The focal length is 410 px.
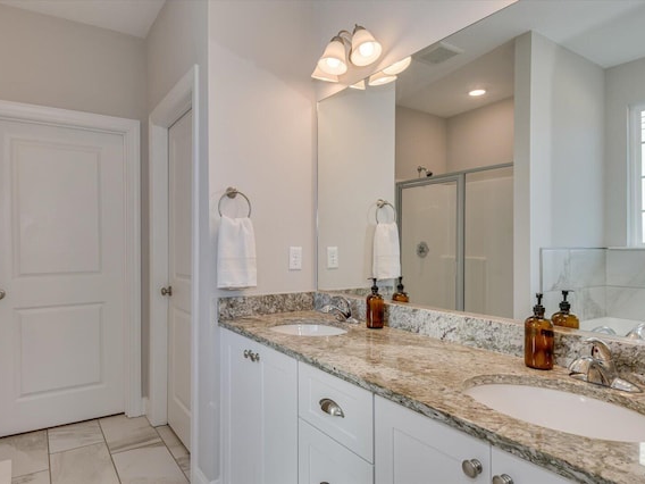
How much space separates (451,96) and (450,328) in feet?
2.84

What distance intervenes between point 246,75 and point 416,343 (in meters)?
1.43

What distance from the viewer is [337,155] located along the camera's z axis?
83.6 inches

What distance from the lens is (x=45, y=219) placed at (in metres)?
2.59

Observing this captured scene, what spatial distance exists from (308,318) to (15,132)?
2.17 m

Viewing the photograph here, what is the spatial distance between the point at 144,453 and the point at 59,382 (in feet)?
2.73

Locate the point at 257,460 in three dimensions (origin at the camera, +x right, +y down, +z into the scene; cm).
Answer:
(-25, 83, 157)

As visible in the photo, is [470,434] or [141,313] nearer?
[470,434]

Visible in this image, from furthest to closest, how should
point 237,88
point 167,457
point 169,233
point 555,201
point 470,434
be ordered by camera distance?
point 169,233 → point 167,457 → point 237,88 → point 555,201 → point 470,434

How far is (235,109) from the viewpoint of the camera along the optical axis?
1.92 meters

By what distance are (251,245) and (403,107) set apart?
895 millimetres

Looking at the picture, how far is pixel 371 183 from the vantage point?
6.34 feet

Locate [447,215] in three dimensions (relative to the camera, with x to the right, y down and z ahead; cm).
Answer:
(48, -10, 160)

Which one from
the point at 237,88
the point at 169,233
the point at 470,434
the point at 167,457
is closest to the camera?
the point at 470,434

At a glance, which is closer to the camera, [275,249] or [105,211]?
[275,249]

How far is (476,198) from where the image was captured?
4.92 ft

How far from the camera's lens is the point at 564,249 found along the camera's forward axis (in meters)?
1.22

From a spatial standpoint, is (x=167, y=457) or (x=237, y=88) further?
(x=167, y=457)

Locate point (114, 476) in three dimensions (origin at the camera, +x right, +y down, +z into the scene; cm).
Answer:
(-106, 119, 207)

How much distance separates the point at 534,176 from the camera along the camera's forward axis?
131 cm

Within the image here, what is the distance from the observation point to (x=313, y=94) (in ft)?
7.24

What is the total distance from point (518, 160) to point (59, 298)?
8.97 feet

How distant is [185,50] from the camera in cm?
210
